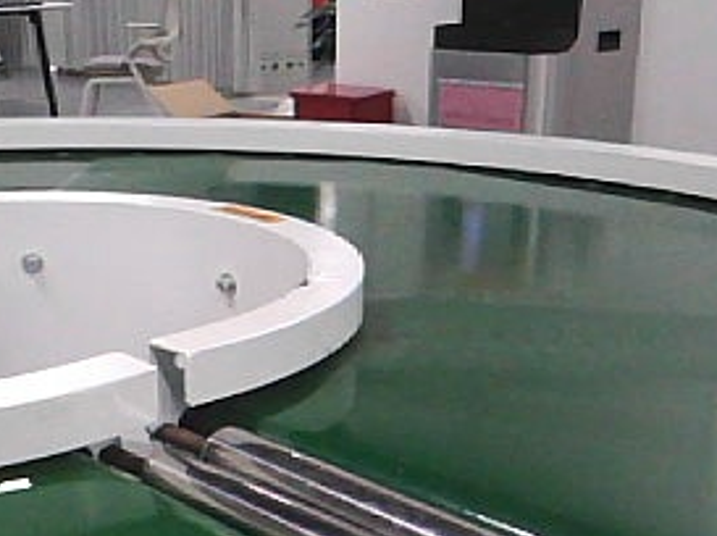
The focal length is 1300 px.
**Estimate how far from the lens the spot at pixel x=242, y=455 is. (Unit: centimetres) No need to be exact. Number only.**
66

**how far away is the spot at pixel x=253, y=282 from the spot at pixel x=371, y=271
(Unit: centimetres) No need to be exact. Number only.**
10

**What distance separates the spot at pixel x=516, y=319 from the spot at pixel x=242, y=455? (Unit: centimetres) No need to be exact. Number only.**
32

**Say how far the spot at pixel x=1, y=269 is from the spot at pixel x=266, y=224. (Unit: centimetres) No need to be exact. Number only.**
27

**The spot at pixel x=1, y=269 and the spot at pixel x=287, y=321: which is further from the camera?**
spot at pixel x=1, y=269

**How far is the spot at pixel x=516, y=319 from me, looking through this camera? (Unit: centimetres) No need to be exact. Number only.**
93

